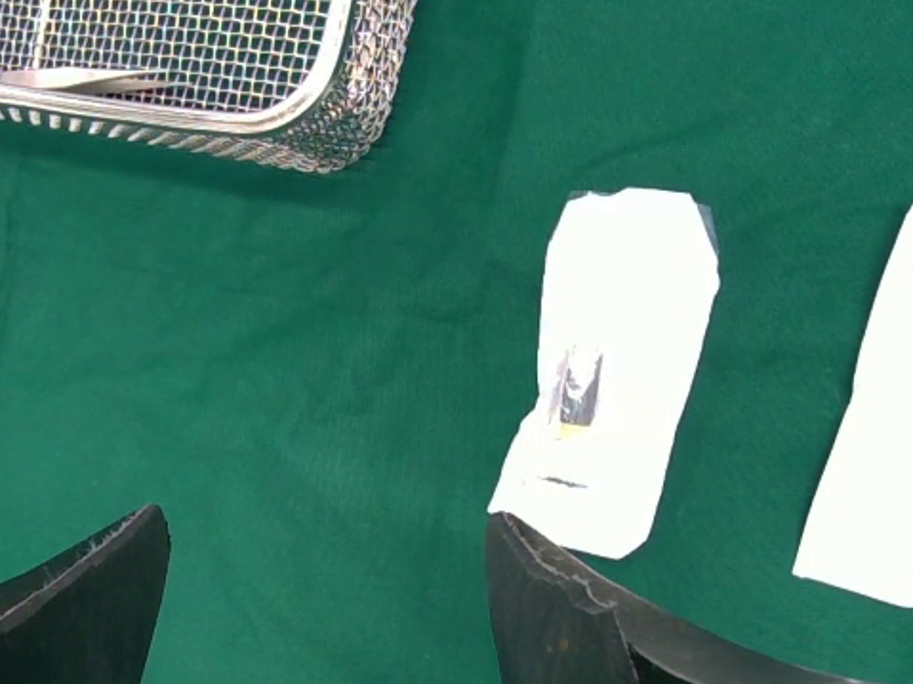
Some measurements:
> How far away from the fingertips is the small white packet @ column 631, row 261? (in inches) No need to be exact. Answer in JSON.
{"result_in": 6}
> How far away from the fingertips is the green cloth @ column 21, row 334? (in inches) No need to be exact. Answer in JSON.
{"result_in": 10}
